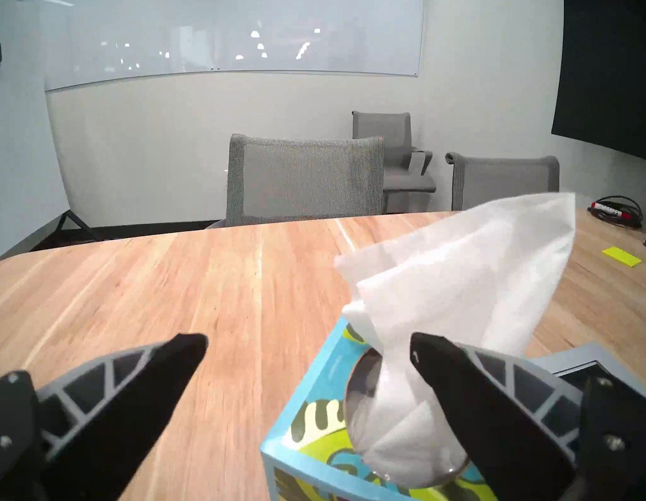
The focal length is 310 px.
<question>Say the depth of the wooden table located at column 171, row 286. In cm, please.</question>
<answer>45.6</answer>
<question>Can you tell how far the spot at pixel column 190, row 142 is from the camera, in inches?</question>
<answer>82.9</answer>
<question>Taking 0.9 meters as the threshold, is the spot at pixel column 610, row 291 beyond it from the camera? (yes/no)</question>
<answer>No.</answer>
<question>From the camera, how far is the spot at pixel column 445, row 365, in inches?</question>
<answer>3.5</answer>
